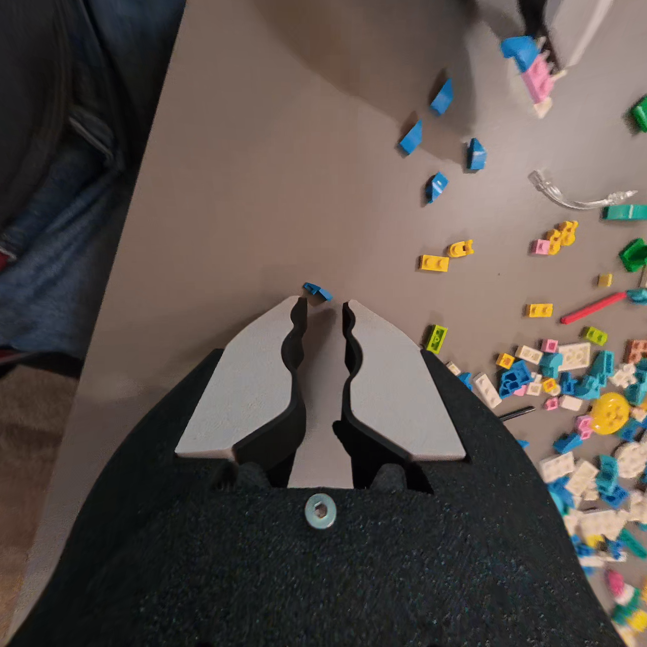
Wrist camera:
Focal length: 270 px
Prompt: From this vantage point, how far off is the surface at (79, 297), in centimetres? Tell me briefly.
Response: Looking through the camera, the surface at (79, 297) is about 24.2 centimetres away.

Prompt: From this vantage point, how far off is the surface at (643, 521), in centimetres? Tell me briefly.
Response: Looking through the camera, the surface at (643, 521) is about 21.1 centimetres away.

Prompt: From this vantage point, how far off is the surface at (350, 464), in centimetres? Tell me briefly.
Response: Looking through the camera, the surface at (350, 464) is about 16.7 centimetres away.

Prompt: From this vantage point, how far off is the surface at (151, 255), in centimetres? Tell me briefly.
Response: Looking through the camera, the surface at (151, 255) is about 13.2 centimetres away.

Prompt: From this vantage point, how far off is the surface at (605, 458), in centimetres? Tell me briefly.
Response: Looking through the camera, the surface at (605, 458) is about 19.5 centimetres away.

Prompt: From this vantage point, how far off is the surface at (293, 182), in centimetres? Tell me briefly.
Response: Looking through the camera, the surface at (293, 182) is about 13.9 centimetres away.

